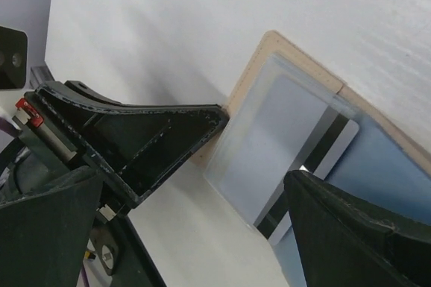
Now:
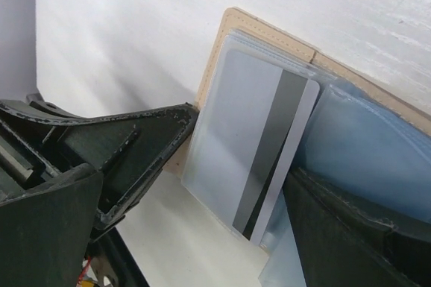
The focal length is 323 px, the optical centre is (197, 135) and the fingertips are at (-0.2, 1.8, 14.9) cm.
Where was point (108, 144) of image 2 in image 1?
[144, 134]
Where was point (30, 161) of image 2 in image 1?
[74, 143]
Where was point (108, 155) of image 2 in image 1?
[143, 144]
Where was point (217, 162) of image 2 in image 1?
[245, 164]
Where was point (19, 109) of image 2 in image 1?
[64, 93]
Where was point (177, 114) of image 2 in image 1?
[209, 115]
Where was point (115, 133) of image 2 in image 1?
[151, 124]
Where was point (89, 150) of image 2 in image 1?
[126, 138]
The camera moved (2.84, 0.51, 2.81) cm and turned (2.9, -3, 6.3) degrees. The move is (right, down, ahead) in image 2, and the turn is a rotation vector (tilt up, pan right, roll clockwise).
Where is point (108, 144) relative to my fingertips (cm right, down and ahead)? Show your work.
Same point in image 1: (144, 134)
Lens distortion: small
With the camera's turn undone = (144, 134) rotated by (-2.9, 3, -6.3) degrees = (162, 155)
Shift in x = 162 - 108 = 54 px
Pixels from centre = 162 - 197 = -35 px
Depth = (focal length × move right - pixels from centre × move ahead) / shift = (323 × 2.84 - (-35) × 2.81) / 54 = (917.32 - (-98.35)) / 54 = 1015.67 / 54 = 18.8 cm
Right of the camera = (x - centre x) × depth / focal length = (108 - 197) × 18.8 / 323 = -5.2 cm
Down from the camera = (y - centre y) × depth / focal length = (144 - 135) × 18.8 / 323 = 0.5 cm
From the fingertips = (right, down, depth) - fingertips = (-5.2, 0.5, 18.8) - (-0.2, 1.8, 14.9) = (-5.0, -1.3, 3.9) cm
Would closing now pinch that exact spot? no
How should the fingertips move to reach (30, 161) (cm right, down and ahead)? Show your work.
Same point in image 1: (74, 143)
Lens distortion: small
With the camera's turn undone = (74, 143) rotated by (-2.9, 3, -6.3) degrees = (95, 171)
Shift in x = 95 - 30 = 65 px
Pixels from centre = 95 - 197 = -102 px
Depth = (focal length × move right - pixels from centre × move ahead) / shift = (323 × 2.84 - (-102) × 2.81) / 65 = (917.32 - (-286.62)) / 65 = 1203.94 / 65 = 18.5 cm
Right of the camera = (x - centre x) × depth / focal length = (30 - 197) × 18.5 / 323 = -9.6 cm
Down from the camera = (y - centre y) × depth / focal length = (161 - 135) × 18.5 / 323 = 1.5 cm
From the fingertips = (right, down, depth) - fingertips = (-9.6, 1.5, 18.5) - (-0.2, 1.8, 14.9) = (-9.4, -0.3, 3.6) cm
Would closing now pinch that exact spot? no
